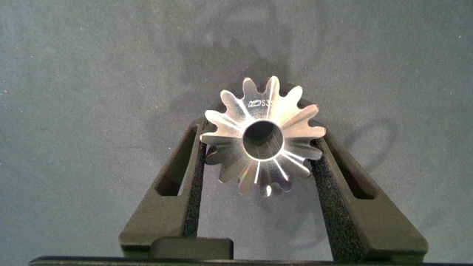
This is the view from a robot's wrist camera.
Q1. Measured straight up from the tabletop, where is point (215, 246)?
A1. Around 94 millimetres

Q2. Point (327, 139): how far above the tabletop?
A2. Around 49 millimetres

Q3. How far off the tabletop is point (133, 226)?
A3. Around 86 millimetres

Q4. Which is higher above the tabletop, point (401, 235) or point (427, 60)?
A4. Point (401, 235)

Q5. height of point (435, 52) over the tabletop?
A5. Around 0 millimetres

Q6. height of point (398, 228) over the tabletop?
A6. Around 89 millimetres

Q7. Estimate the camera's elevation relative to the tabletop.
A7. Around 142 millimetres

